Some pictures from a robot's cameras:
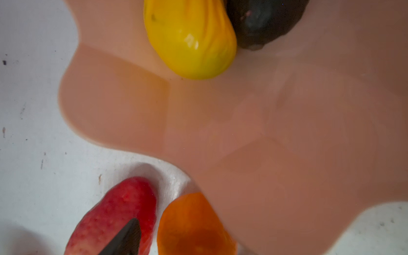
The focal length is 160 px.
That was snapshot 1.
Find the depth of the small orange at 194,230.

About 10 cm.

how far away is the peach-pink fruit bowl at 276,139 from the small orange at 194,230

About 7 cm.

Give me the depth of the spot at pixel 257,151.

About 9 cm.

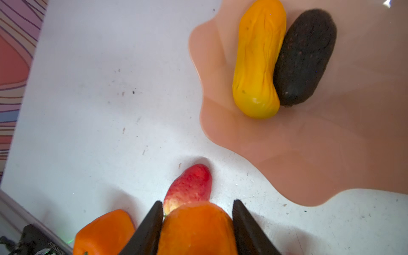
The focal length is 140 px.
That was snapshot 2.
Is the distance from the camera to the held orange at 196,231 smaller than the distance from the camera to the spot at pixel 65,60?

Yes.

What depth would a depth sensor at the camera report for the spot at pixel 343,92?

About 16 cm.

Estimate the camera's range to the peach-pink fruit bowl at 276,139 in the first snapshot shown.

About 9 cm.

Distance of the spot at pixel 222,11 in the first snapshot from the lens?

About 7 cm.

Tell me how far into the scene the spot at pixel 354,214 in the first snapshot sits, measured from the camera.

About 7 cm.

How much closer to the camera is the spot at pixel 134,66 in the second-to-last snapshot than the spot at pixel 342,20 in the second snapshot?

6 cm.

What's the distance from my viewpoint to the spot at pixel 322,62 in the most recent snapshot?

About 14 cm.

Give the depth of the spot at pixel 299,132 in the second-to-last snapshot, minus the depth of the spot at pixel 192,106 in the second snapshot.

-13 cm.

